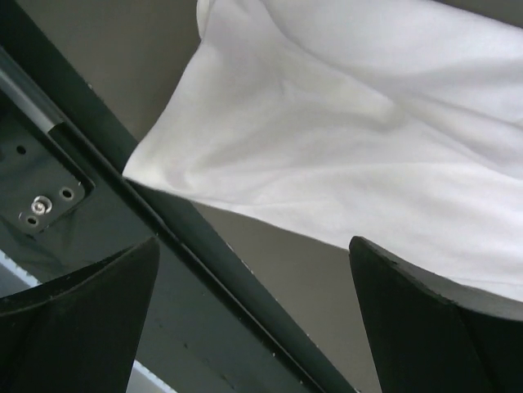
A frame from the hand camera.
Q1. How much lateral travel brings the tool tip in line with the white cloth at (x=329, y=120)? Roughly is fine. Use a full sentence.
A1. The side offset from the fingertips to the white cloth works out to 5 cm to the right.

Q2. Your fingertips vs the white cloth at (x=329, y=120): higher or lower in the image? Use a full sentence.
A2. The fingertips are lower in the image.

